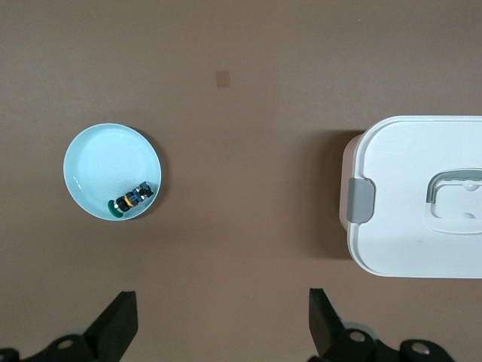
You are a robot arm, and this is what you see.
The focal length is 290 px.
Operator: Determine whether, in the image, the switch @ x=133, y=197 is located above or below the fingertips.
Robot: above
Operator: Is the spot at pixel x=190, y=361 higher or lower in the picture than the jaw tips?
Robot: lower
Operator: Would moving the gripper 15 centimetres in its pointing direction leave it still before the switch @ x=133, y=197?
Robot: yes
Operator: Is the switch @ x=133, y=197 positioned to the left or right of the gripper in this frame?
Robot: left
